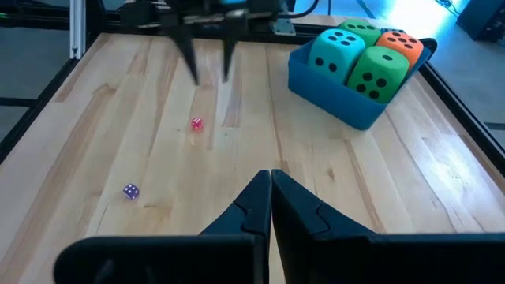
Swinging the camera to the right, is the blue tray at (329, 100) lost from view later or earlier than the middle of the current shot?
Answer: later
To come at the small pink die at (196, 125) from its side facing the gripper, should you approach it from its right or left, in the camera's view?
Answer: right
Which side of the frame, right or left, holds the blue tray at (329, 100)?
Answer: right
